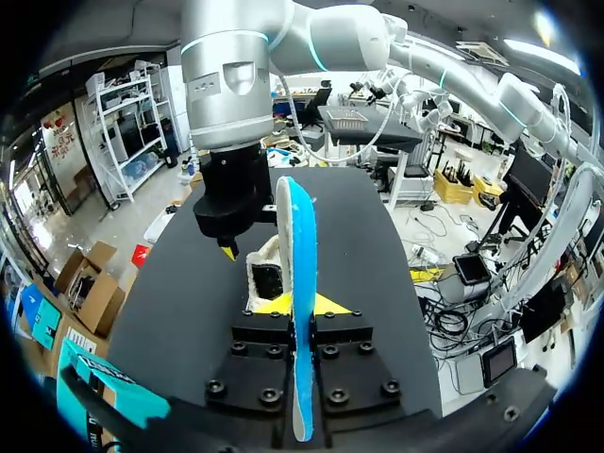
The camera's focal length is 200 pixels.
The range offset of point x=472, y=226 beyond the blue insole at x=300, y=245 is 150 cm.
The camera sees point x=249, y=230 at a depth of 51 cm.
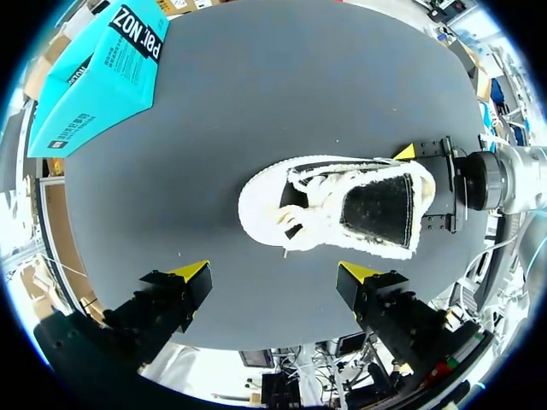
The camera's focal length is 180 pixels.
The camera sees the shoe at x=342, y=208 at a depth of 14 cm.
